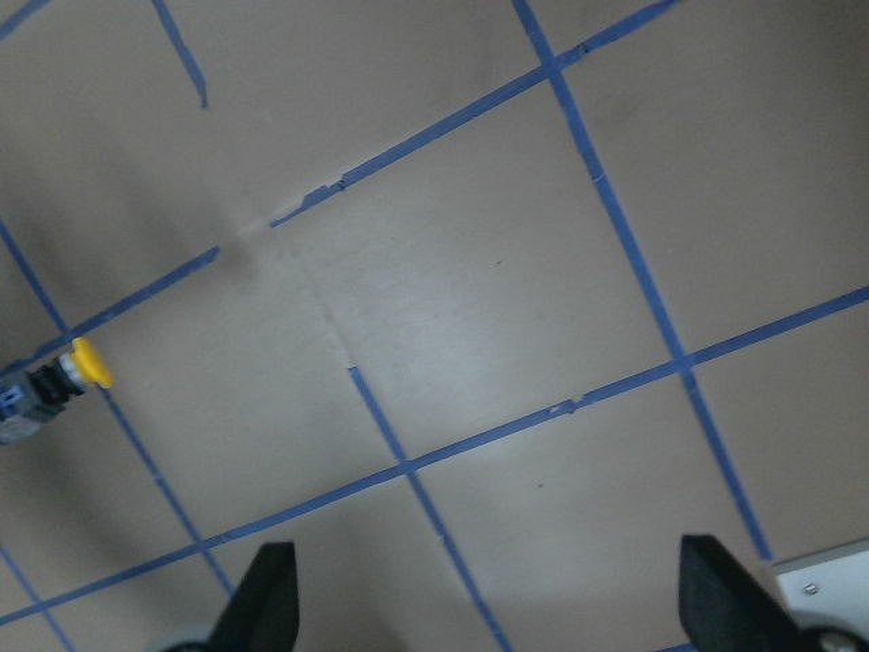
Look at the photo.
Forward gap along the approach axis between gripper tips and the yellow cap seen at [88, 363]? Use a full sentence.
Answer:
Along the tool axis, the yellow cap seen at [88, 363] sits beyond the tool tip by 25.8 centimeters.
